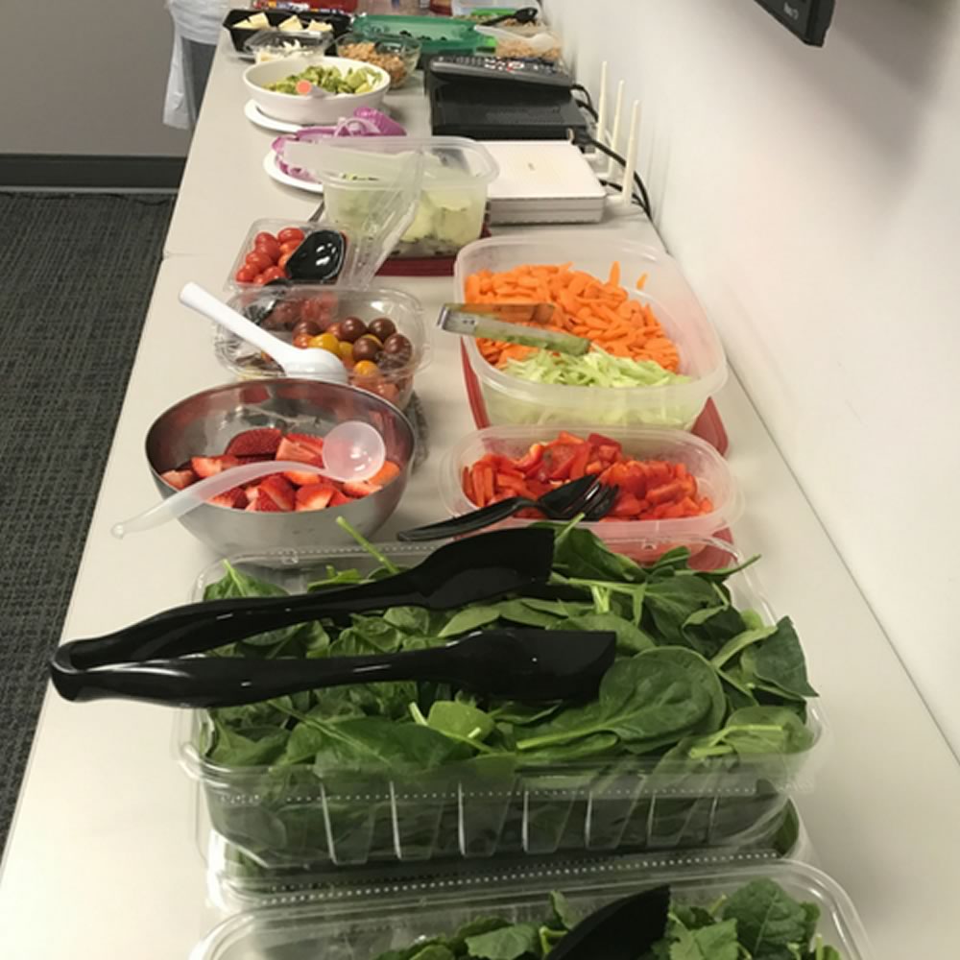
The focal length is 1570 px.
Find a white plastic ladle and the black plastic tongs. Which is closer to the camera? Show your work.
White plastic ladle: at (339, 465), depth ≈ 87.4 cm
Black plastic tongs: at (422, 586), depth ≈ 72.4 cm
Comparison: 72.4 < 87.4
Closer: black plastic tongs
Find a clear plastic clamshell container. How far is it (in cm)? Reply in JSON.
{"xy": [486, 789], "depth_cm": 66.0}
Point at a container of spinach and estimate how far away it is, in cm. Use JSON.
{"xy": [518, 762], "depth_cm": 66.0}
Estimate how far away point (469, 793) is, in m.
0.66
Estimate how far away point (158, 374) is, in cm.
103.8
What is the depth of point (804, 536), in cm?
90.7
